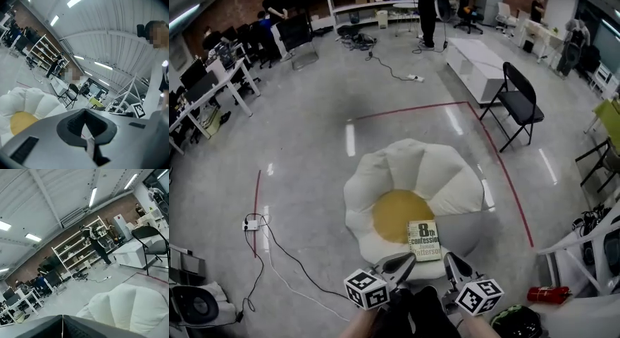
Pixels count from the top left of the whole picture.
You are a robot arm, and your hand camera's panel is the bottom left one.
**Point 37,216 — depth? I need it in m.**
2.97 m

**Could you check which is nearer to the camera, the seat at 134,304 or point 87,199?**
the seat at 134,304

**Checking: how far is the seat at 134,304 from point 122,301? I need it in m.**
0.09 m

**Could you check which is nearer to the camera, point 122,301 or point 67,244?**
point 122,301

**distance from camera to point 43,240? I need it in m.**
4.72 m

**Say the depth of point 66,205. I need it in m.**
3.73 m

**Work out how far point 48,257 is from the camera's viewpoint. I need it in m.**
4.60 m

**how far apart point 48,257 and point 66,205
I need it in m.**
2.84 m

